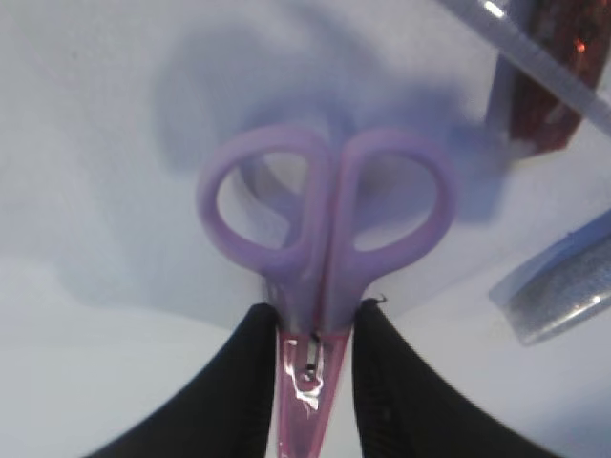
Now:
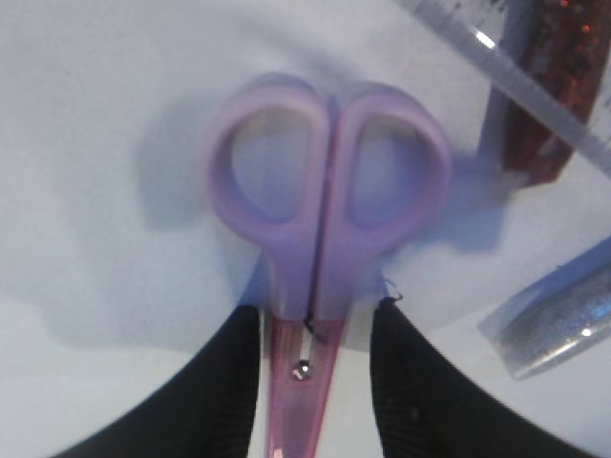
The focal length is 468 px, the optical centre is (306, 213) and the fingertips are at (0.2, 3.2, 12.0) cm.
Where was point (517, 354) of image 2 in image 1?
[526, 321]
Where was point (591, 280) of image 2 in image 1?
[602, 246]
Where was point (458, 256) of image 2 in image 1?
[466, 227]
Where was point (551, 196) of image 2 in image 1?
[560, 163]
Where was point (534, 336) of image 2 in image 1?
[542, 303]
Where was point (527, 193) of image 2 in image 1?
[535, 160]
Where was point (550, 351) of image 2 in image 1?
[558, 318]
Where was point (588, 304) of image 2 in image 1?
[598, 271]
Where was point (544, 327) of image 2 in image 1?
[553, 295]
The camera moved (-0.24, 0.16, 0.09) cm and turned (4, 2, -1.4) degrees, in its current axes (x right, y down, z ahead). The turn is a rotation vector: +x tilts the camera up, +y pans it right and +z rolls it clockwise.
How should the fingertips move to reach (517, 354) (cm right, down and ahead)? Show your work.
Match in image 1: (526, 321)
Lens distortion: small
With the camera's turn undone = (526, 321) rotated by (-4, -2, 1.4) degrees = (507, 359)
Disparity in x = 507 − 517 = -10 px
Pixels from centre = 507 − 306 = 201 px
Depth = (focal length × move right − pixels from centre × move ahead) / disparity = (468 × (-0.24) − 201 × 0.09) / (-10) = (-112.32 − 18.09) / (-10) = -130.41 / (-10) = 13.0 cm
Right of the camera = (x − centre x) × depth / focal length = (517 − 306) × 13.0 / 468 = 5.9 cm
Down from the camera = (y − centre y) × depth / focal length = (354 − 213) × 13.0 / 468 = 3.9 cm
From the fingertips = (right, down, depth) − fingertips = (5.9, 3.9, 13.0) − (0.2, 3.2, 12.0) = (5.7, 0.7, 1.0) cm
Would closing now pinch that exact spot? no
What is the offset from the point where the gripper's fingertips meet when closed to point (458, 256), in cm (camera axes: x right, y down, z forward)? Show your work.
Match in image 1: (466, 227)
Lens distortion: small, but the shift is too small to rely on once the turn is undone
Estimated depth ≈ 11.5 cm
Right of the camera = (x − centre x) × depth / focal length = (458 − 306) × 11.5 / 468 = 3.7 cm
Down from the camera = (y − centre y) × depth / focal length = (256 − 213) × 11.5 / 468 = 1.1 cm
From the fingertips = (right, down, depth) − fingertips = (3.7, 1.1, 11.5) − (0.2, 3.2, 12.0) = (3.5, -2.1, -0.5) cm
Would closing now pinch that exact spot? no
